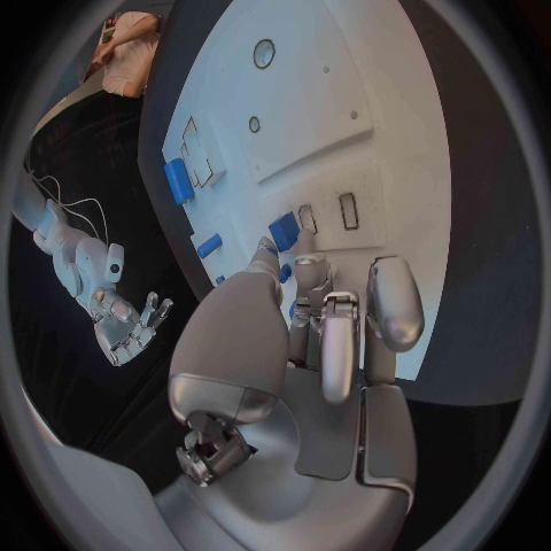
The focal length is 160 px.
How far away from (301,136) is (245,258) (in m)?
0.161

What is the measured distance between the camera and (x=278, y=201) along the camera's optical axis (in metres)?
0.146

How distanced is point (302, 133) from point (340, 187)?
1.70 inches

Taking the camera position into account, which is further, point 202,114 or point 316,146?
point 202,114

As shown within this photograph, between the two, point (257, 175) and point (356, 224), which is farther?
point (257, 175)

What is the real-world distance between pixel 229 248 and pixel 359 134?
20.7cm

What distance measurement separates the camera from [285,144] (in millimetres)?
109

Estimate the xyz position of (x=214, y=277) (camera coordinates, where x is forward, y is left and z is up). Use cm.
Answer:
(32.5, 14.0, -0.3)

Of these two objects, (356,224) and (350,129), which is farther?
(356,224)

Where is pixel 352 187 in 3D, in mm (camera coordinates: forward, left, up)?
(100, -55, 51)

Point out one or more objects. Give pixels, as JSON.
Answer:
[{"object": "small blue block", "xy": [285, 229]}]

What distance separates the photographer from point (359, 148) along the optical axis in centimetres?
8.4

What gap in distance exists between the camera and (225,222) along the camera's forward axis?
0.691 ft

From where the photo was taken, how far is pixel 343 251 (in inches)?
5.22

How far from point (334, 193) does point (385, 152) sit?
45 millimetres

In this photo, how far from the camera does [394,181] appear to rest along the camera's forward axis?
0.081 m

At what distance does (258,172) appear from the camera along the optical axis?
13.8 cm

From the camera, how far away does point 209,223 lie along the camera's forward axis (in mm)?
237
